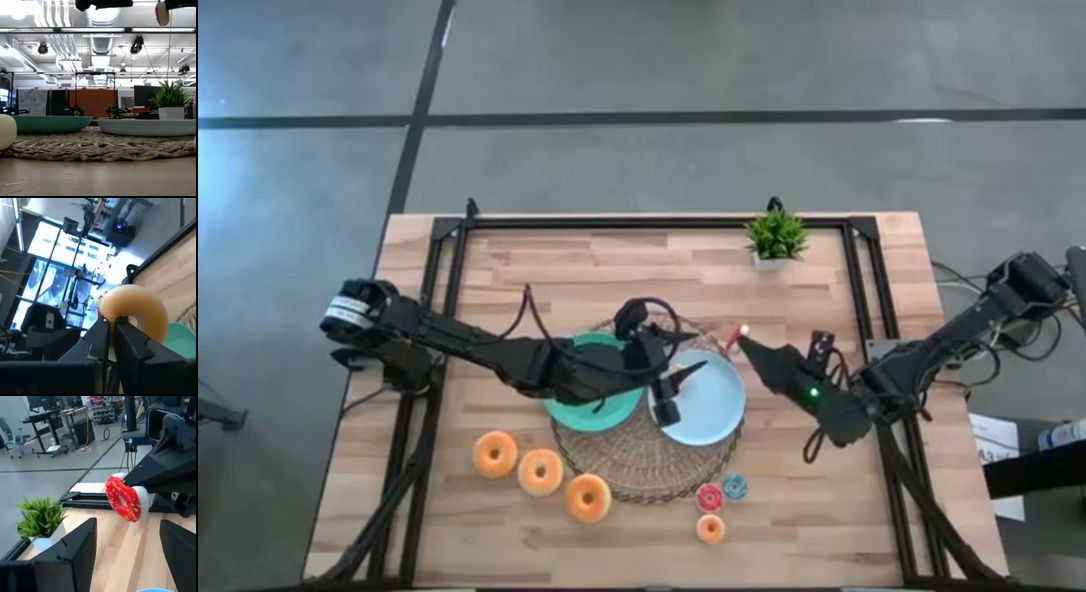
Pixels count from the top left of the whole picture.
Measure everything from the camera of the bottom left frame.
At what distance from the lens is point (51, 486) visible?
2.985m

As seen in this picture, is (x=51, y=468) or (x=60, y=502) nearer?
(x=60, y=502)

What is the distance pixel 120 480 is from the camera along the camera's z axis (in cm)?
16.1

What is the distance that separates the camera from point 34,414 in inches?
157.79

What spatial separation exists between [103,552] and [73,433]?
14.141 feet

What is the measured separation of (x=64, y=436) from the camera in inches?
183.56

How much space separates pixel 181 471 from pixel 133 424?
70.2 centimetres

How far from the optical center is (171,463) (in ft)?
0.512

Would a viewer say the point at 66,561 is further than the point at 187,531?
No

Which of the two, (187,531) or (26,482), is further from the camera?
(26,482)

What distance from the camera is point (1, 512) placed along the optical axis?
2603 mm

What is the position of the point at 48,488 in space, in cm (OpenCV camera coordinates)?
(-79.8, -9.2, 294.2)

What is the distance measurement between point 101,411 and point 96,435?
0.620 meters

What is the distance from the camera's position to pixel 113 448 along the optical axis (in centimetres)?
401.1

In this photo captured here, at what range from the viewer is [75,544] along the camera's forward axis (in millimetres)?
71

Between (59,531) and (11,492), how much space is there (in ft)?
9.816

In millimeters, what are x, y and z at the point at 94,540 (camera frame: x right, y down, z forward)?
(-1, 25, 94)
